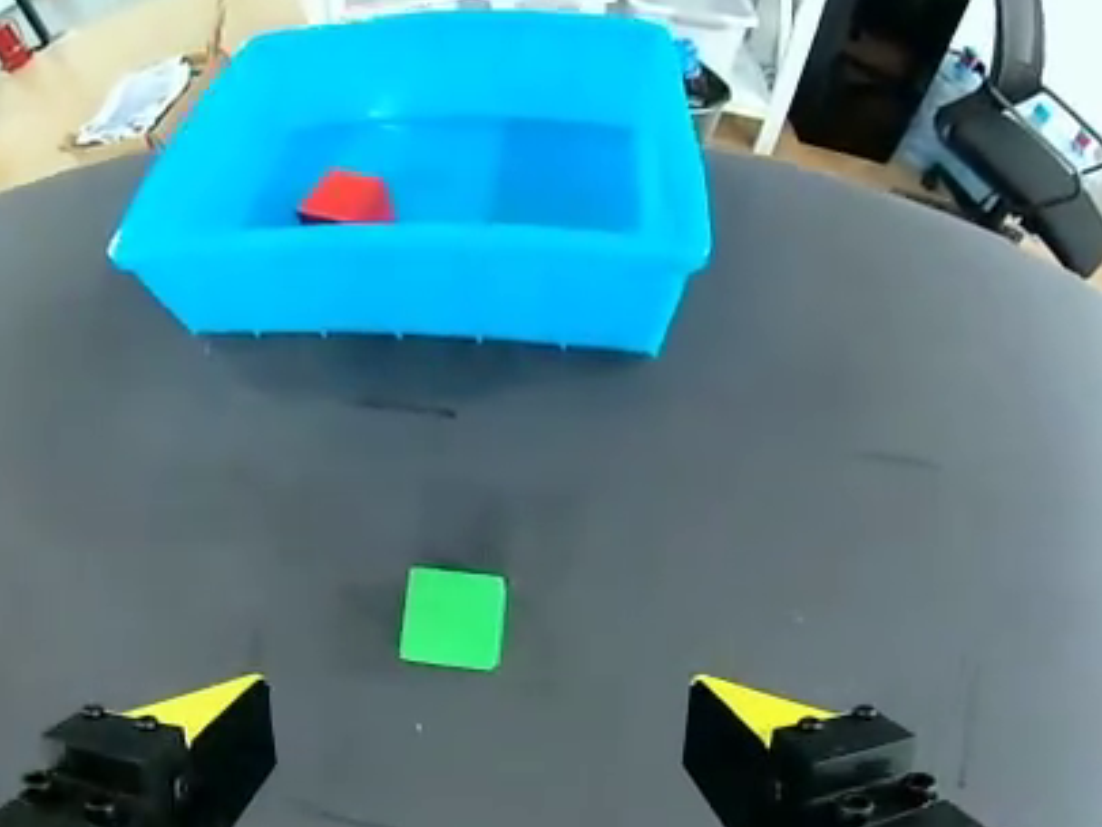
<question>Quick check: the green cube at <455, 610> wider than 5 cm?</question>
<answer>no</answer>
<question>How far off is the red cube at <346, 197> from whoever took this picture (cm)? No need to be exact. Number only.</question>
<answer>22</answer>
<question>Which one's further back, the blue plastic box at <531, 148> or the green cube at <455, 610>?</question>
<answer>blue plastic box</answer>
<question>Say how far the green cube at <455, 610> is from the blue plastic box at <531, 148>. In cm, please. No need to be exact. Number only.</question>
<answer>23</answer>
